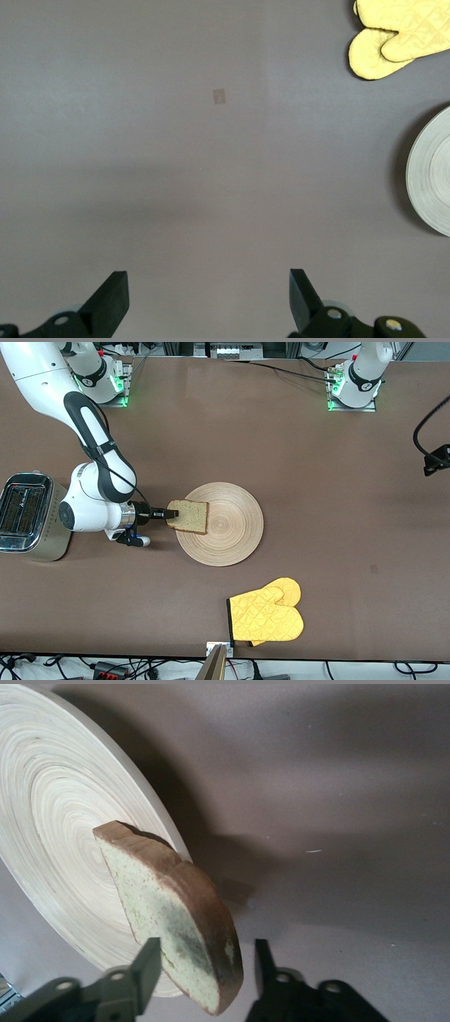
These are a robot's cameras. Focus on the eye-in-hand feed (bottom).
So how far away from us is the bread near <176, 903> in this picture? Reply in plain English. In this image, the depth of the bread near <176, 903> is roughly 138 mm.
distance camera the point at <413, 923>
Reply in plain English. The range from the camera to the point at <413, 923> is 154 mm.
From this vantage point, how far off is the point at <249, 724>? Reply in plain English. From the lens, the point at <249, 724> is about 148 mm away.
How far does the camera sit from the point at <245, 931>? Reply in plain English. The point at <245, 931> is at a depth of 229 mm.
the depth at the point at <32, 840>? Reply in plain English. Seen from the camera, the point at <32, 840> lies at a depth of 306 mm.
